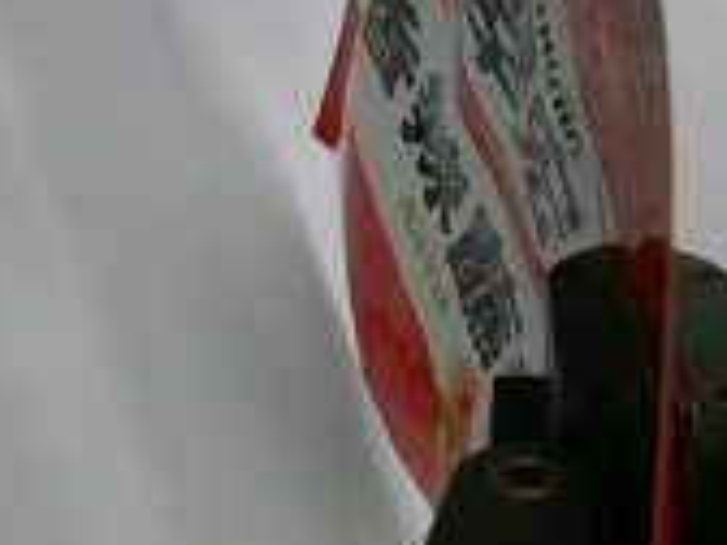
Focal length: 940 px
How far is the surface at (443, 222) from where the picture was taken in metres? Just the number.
0.179
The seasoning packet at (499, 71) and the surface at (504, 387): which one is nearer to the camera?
surface at (504, 387)
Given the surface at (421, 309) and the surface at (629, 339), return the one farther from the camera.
surface at (421, 309)
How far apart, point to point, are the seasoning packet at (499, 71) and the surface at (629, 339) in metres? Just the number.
0.069
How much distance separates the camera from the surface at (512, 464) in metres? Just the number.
0.073
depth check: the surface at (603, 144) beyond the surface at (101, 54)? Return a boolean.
False
